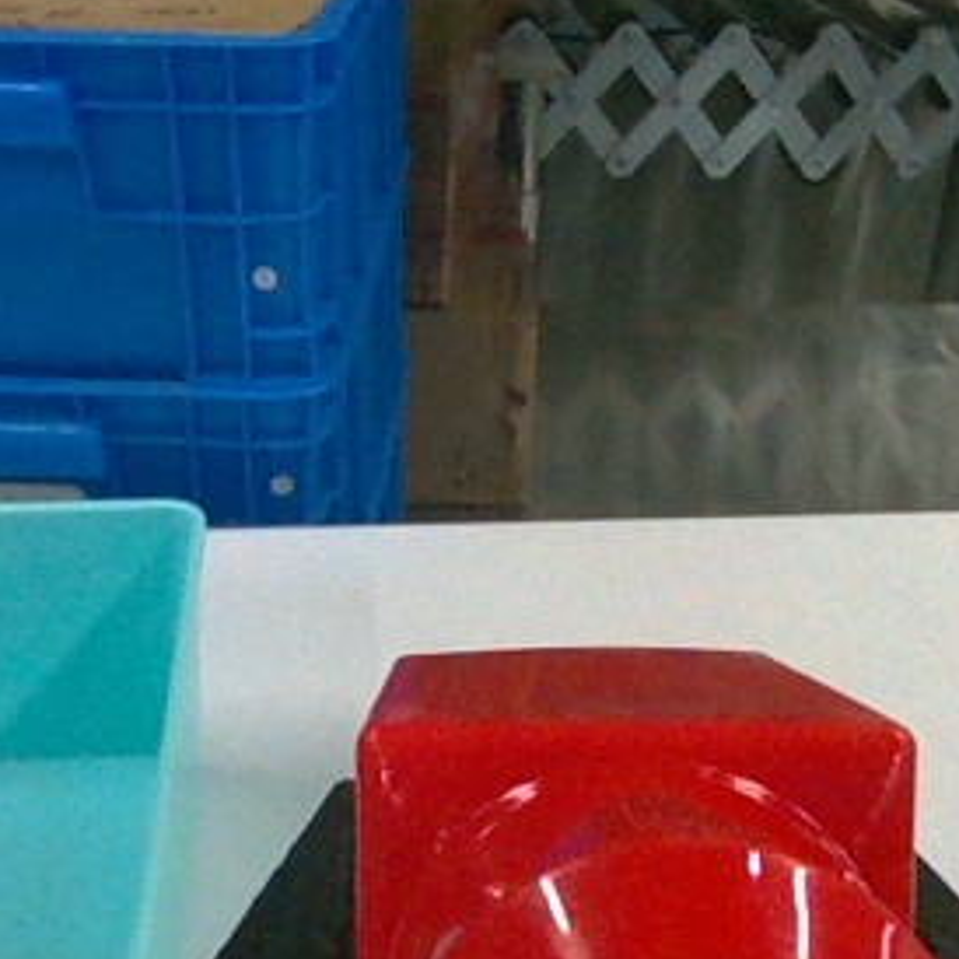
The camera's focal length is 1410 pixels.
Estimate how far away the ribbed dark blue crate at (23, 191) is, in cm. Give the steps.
Actual size ≈ 15.8 cm
Opposite edges: (6, 28), (43, 376)
Apparent size = √((43 − 6)² + (376 − 28)²) = 350 px
Distance = focal length × actual size ÷ apparent size = 1410 × 15.8 ÷ 350 = 63.7 cm
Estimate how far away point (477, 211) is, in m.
1.206
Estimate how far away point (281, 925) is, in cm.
7.7
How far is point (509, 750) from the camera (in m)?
0.075
